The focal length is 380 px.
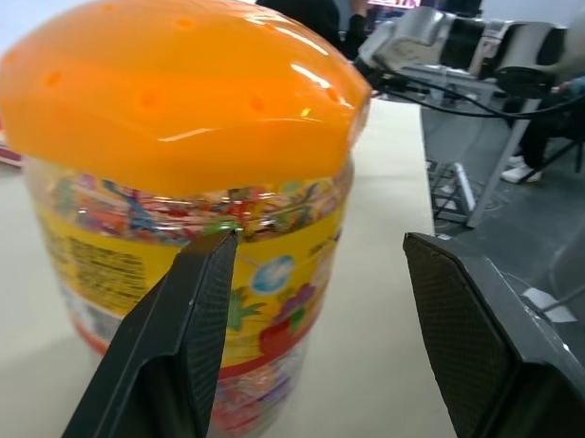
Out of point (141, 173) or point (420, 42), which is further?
point (420, 42)

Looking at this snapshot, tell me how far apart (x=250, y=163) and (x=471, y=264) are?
61 mm

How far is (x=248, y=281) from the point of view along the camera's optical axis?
0.13 metres

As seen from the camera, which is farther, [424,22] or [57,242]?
[424,22]

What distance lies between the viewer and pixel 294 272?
13.9 cm

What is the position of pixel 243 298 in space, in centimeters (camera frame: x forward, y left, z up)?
(13.1, 1.7, -2.8)

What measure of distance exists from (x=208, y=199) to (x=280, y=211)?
0.078 ft

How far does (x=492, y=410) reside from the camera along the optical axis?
0.204ft

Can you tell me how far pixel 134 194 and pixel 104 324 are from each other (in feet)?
0.20

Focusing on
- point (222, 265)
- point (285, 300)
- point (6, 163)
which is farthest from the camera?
point (6, 163)

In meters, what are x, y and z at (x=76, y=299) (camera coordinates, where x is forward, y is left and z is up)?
(0.134, 0.078, -0.029)

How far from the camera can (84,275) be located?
0.403 ft

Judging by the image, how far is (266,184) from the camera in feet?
0.36

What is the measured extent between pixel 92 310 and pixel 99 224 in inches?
1.64

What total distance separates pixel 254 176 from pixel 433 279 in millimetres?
54

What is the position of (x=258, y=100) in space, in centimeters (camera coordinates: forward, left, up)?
(10.1, 0.9, 3.2)

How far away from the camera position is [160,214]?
0.348ft

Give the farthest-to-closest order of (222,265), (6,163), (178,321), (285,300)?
(6,163)
(285,300)
(222,265)
(178,321)

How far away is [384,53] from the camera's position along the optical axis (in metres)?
0.47

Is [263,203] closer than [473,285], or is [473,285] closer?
[473,285]

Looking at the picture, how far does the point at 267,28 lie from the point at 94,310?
0.372 ft

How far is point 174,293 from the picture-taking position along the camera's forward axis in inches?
2.71

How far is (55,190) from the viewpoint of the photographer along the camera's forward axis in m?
0.11
